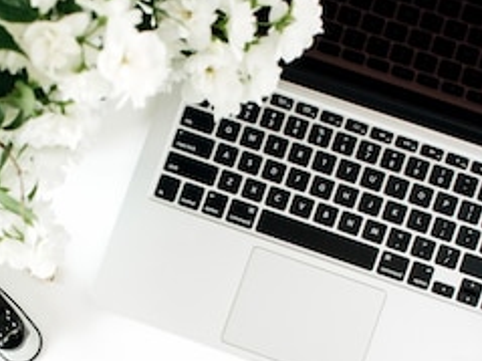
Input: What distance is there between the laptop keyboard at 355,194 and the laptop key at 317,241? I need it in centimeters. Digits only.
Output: 4.5
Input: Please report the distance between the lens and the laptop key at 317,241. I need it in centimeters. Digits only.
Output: 96.7
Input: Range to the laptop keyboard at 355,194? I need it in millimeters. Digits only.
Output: 964
